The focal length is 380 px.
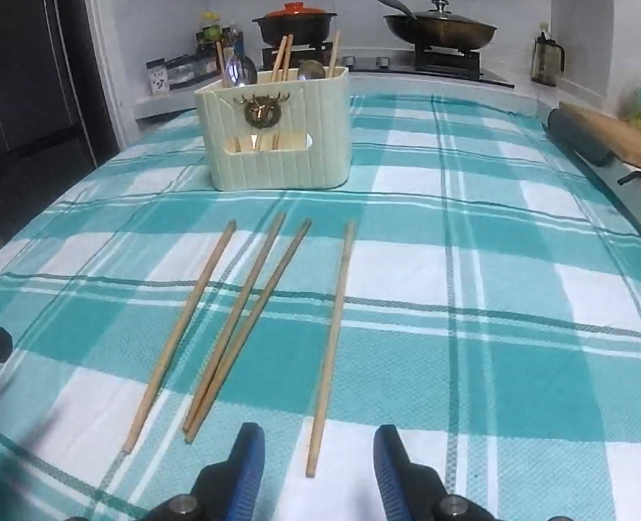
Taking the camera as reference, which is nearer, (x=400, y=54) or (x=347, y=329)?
(x=347, y=329)

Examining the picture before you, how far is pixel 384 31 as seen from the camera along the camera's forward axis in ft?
3.887

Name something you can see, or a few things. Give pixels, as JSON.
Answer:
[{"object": "dark fridge", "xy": [7, 46]}]

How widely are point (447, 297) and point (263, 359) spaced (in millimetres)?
136

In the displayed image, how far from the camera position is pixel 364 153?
504mm

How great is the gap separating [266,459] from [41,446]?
0.150 metres

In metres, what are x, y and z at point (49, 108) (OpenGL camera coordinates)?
(-0.820, 0.523, -0.873)

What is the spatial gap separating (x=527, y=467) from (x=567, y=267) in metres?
0.203

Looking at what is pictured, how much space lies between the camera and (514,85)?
0.856 metres

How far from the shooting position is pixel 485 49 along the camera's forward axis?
1124 mm

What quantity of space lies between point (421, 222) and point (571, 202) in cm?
22.1

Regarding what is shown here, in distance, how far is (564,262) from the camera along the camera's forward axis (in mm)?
286

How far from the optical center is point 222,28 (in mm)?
1151

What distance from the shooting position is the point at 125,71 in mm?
844

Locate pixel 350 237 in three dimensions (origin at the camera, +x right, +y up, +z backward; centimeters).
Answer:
(2.6, 2.0, -32.5)

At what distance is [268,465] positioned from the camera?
16.2 centimetres

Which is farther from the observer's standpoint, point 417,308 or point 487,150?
point 487,150

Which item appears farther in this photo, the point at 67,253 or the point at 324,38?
the point at 324,38
